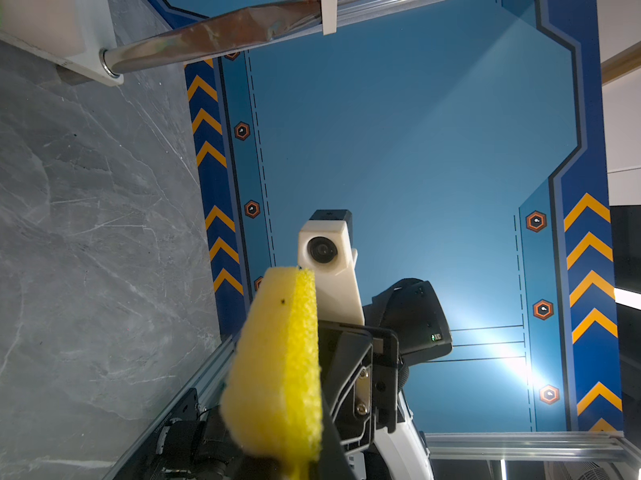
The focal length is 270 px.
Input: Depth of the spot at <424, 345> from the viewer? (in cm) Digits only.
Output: 25.7
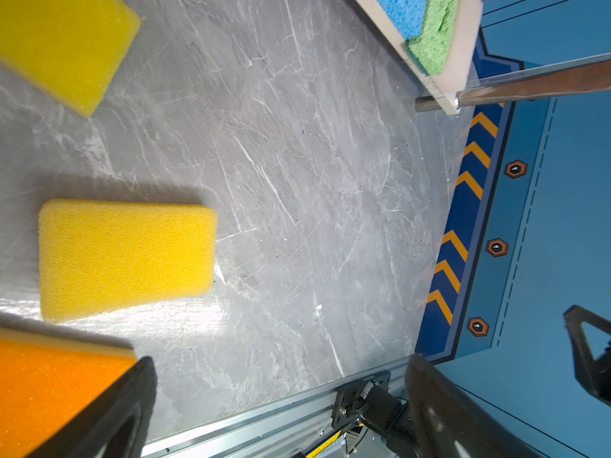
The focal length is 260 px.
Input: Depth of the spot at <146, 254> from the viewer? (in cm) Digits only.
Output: 17.8
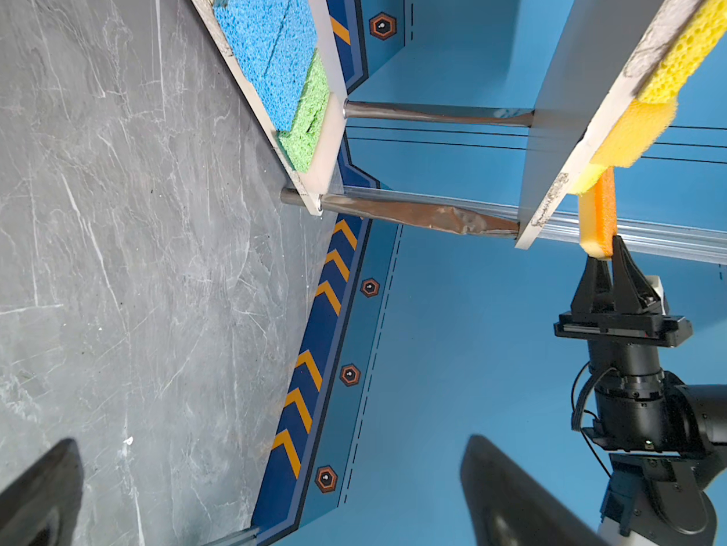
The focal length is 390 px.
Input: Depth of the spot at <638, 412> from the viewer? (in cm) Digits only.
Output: 48.5
